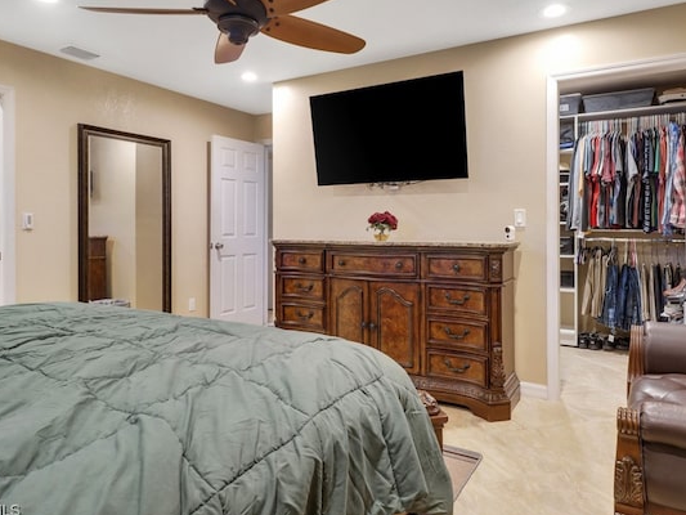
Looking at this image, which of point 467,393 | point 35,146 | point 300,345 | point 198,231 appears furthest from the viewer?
point 198,231

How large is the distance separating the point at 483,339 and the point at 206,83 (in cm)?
325

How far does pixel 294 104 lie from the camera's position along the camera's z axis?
4.03m

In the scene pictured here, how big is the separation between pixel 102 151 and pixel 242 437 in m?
3.78

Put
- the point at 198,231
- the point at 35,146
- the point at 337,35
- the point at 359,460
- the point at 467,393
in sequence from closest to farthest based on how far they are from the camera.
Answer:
the point at 359,460 < the point at 337,35 < the point at 467,393 < the point at 35,146 < the point at 198,231

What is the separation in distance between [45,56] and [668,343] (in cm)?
440

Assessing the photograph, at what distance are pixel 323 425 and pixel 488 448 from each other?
179 cm

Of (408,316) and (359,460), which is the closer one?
(359,460)

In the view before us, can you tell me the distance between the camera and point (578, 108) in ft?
13.7

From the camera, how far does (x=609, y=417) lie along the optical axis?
279 centimetres

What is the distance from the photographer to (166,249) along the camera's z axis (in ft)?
14.4

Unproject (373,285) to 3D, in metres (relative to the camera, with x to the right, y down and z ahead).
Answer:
(0.21, 0.19, 3.16)

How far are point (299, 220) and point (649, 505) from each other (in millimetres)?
3139

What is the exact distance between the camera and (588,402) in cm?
304

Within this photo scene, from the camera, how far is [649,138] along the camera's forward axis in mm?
3799

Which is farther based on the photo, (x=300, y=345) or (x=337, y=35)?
(x=337, y=35)

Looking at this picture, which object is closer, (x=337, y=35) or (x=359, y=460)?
(x=359, y=460)

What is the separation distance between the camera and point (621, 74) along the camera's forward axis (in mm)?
2866

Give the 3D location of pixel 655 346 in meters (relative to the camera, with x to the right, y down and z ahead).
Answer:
(1.42, 0.41, 2.10)

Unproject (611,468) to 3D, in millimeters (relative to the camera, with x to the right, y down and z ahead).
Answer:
(1282, 1003, 2209)

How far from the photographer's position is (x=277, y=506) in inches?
30.5

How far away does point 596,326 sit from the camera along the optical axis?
4.55m

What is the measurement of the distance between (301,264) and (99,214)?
1.83m
